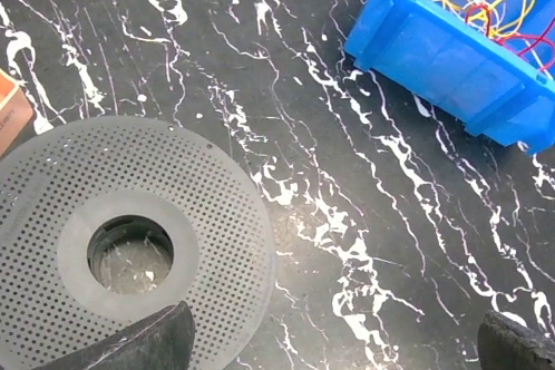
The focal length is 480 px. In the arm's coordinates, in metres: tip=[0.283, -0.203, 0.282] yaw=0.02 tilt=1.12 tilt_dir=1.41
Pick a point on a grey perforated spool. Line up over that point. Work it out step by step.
Grey perforated spool: at (109, 166)
Going straight down, the gripper lands at: (235, 339)
Gap right in the image ≈ -0.091 m
Gap up in the image ≈ 0.115 m
Image right, in the arm's axes = (cos(yaw), sin(yaw)) = (cos(0.02), sin(0.02)) = (1.000, 0.020)
Image up, in the arm's axes = (-sin(yaw), cos(yaw)) = (-0.020, 1.000)
Move = gap right × image right + gap up × image up = -0.091 × (1.000, 0.020) + 0.115 × (-0.020, 1.000) = (-0.093, 0.113) m
Goal = tip + move = (0.283, -0.203) + (-0.093, 0.113) = (0.190, -0.090) m
Length of the move = √((-0.093)² + 0.113²) = 0.146 m
Lined up already (within 0.02 m)? 0.146 ≥ 0.02, so no
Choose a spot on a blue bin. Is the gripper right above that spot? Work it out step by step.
Blue bin: at (411, 41)
Going straight down, the gripper lands at: (235, 339)
Gap right in the image ≈ 0.142 m
Gap up in the image ≈ 0.265 m
Image right, in the arm's axes = (cos(yaw), sin(yaw)) = (cos(0.02), sin(0.02)) = (1.000, 0.020)
Image up, in the arm's axes = (-sin(yaw), cos(yaw)) = (-0.020, 1.000)
Move = gap right × image right + gap up × image up = 0.142 × (1.000, 0.020) + 0.265 × (-0.020, 1.000) = (0.137, 0.268) m
Goal = tip + move = (0.283, -0.203) + (0.137, 0.268) = (0.420, 0.065) m
Length of the move = √(0.137² + 0.268²) = 0.301 m
Lined up (within 0.02 m)? 0.301 ≥ 0.02, so no
